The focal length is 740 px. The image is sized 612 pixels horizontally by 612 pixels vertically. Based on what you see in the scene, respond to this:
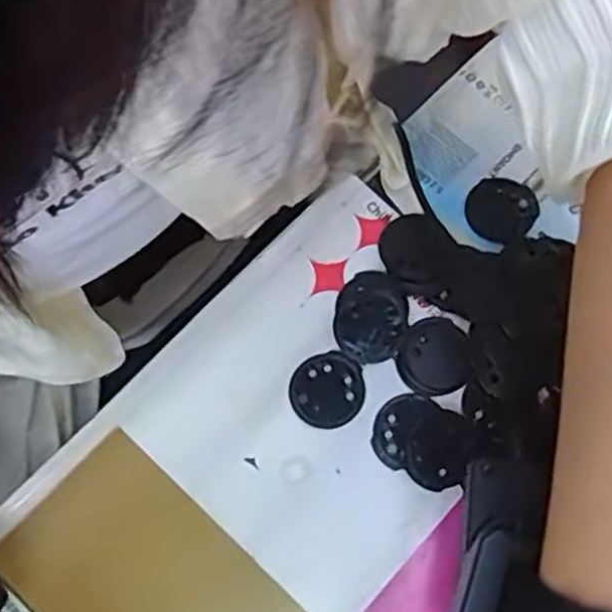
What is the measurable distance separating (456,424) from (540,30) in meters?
0.15

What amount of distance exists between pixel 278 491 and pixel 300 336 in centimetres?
6.2

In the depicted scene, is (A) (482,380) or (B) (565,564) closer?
(B) (565,564)

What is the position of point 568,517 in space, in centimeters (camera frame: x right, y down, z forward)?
(6.8, 5.5, 18.3)

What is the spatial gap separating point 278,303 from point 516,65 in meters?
0.15

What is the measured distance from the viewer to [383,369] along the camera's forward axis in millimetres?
294

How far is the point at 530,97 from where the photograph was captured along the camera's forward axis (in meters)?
0.20

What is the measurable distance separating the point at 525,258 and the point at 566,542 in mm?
149

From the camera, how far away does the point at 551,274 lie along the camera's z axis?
300mm

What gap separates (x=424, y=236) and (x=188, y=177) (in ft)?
0.37

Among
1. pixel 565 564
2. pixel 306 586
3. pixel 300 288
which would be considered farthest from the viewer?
pixel 300 288

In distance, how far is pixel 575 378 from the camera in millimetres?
195

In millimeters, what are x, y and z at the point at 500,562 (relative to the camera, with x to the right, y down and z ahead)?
(55, 72, 201)

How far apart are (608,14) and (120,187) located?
16.0 cm

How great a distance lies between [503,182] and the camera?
0.32 m

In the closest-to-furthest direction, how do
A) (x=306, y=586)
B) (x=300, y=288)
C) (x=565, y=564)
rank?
(x=565, y=564)
(x=306, y=586)
(x=300, y=288)

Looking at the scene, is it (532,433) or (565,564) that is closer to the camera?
(565,564)

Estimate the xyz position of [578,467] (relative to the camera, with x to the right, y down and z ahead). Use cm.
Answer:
(7.2, 4.3, 18.7)

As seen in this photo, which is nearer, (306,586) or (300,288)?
(306,586)

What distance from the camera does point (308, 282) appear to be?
1.013ft

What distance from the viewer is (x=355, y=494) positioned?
0.28 metres

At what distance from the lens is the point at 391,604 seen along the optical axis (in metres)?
0.27

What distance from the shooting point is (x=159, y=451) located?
290mm
